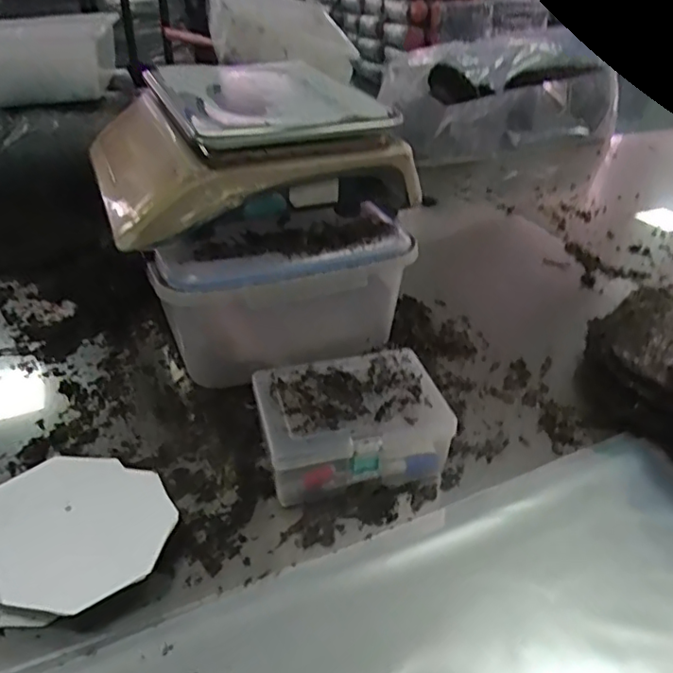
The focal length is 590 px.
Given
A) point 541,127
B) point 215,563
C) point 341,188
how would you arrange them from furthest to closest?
point 541,127, point 341,188, point 215,563

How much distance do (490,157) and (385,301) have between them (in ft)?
2.734

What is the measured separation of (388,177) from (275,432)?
32.6cm

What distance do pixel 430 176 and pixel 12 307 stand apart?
88.8 centimetres

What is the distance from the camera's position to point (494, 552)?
509 mm

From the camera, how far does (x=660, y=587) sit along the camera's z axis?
19.58 inches

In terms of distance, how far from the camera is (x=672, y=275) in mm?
957

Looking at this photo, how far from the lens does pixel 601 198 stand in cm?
123.0

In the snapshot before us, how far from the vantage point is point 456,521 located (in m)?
0.552

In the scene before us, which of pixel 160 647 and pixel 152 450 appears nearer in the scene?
pixel 160 647

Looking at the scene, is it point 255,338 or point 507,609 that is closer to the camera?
point 507,609

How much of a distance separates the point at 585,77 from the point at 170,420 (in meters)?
1.379

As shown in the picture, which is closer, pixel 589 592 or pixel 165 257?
pixel 589 592

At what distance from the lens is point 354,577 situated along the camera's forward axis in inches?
19.67

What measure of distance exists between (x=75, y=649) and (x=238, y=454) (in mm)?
225

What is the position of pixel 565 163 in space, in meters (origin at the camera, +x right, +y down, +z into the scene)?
(0.576, -0.436, 1.492)

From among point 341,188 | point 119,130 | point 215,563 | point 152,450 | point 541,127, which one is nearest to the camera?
point 215,563

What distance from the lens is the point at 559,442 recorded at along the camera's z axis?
2.105 ft

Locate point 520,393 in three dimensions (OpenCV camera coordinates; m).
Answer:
(0.219, 0.068, 0.709)

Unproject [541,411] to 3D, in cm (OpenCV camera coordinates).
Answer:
(23.5, 8.6, 68.2)

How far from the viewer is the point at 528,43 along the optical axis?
5.261ft

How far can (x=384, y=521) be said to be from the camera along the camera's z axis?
55.1 cm

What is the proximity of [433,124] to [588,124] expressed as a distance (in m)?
0.534
